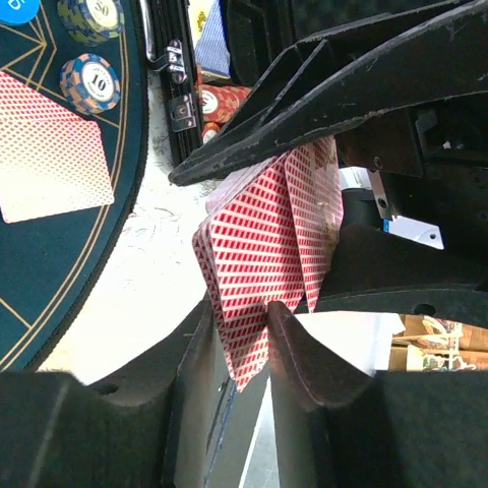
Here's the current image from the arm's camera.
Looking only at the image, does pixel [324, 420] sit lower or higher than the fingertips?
Lower
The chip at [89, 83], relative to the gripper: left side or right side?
left
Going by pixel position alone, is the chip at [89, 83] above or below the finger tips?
Above
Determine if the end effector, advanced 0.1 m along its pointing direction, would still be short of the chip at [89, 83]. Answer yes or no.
Yes
